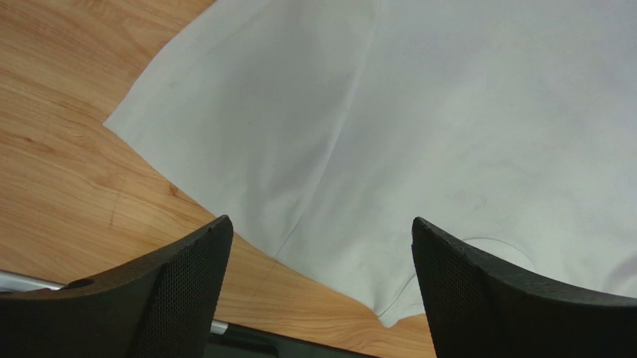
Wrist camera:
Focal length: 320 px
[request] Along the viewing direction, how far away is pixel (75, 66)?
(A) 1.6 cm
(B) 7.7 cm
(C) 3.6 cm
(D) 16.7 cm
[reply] (D)
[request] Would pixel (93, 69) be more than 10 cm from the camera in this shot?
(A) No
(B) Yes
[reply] (B)
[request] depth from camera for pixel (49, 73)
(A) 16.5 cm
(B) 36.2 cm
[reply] (A)
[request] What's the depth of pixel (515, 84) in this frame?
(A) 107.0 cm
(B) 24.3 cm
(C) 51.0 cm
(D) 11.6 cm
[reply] (B)
